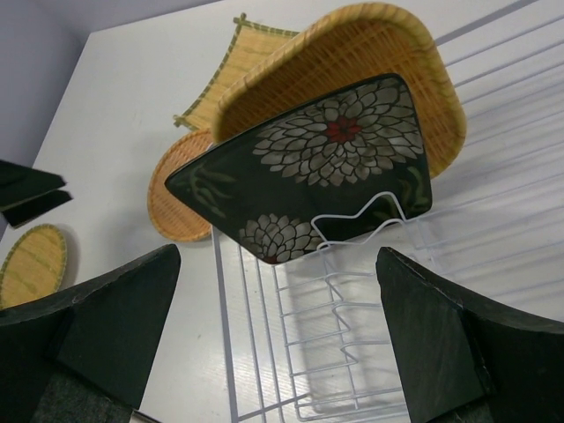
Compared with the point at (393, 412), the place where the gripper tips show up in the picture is higher.
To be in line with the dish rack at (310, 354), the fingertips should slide 28 millimetres to the right.
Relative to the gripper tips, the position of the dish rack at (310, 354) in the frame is lower.
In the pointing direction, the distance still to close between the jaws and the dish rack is 38 millimetres.
